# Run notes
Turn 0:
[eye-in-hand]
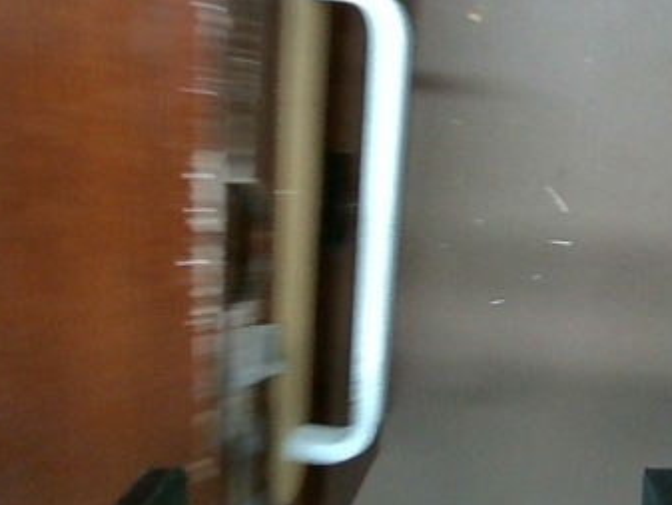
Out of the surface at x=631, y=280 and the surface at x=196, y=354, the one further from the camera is the surface at x=631, y=280.
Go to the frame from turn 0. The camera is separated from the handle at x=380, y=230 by 24.7 centimetres.
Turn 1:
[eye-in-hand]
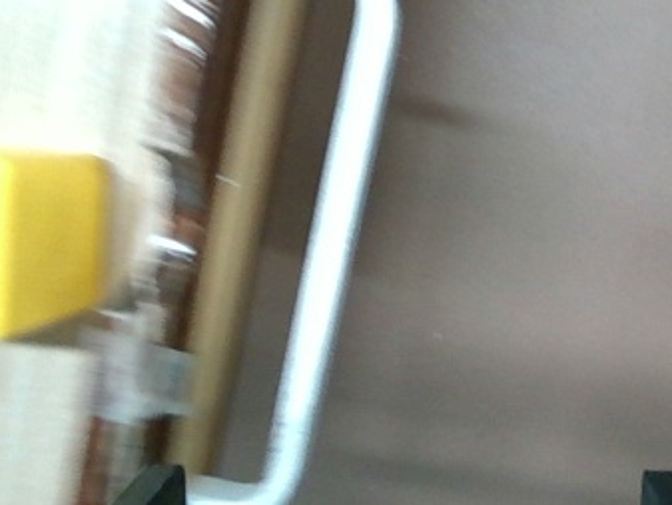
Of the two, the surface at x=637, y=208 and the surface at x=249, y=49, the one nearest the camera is the surface at x=249, y=49.
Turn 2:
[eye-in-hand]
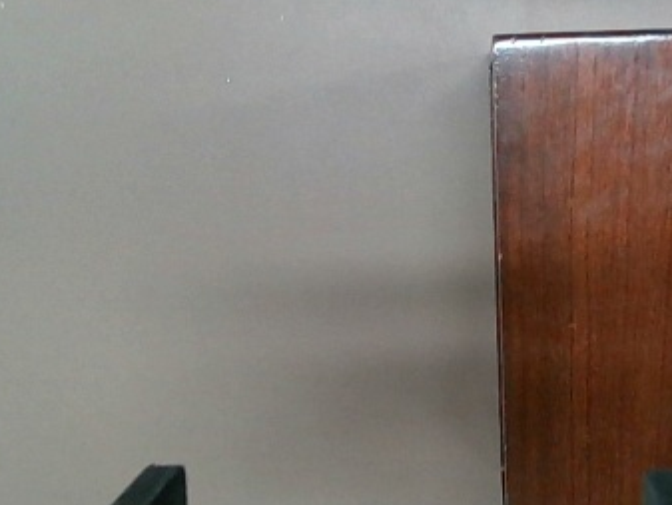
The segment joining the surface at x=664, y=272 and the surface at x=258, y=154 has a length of 34.1 centimetres.
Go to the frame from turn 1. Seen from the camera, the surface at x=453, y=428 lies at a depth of 36.3 centimetres.
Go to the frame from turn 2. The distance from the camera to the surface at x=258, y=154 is 61.8 centimetres.
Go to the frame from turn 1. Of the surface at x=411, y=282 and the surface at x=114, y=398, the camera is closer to the surface at x=114, y=398.
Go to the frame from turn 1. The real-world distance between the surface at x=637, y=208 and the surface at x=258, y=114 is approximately 19.3 centimetres.
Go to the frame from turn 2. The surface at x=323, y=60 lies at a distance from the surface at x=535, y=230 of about 27.1 centimetres.
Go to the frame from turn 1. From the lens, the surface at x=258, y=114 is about 21.1 centimetres away.
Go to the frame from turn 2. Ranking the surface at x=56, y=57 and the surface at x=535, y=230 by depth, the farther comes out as the surface at x=56, y=57.
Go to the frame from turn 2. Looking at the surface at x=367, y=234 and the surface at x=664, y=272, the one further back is the surface at x=367, y=234.
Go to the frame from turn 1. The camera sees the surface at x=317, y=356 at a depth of 22.7 centimetres.
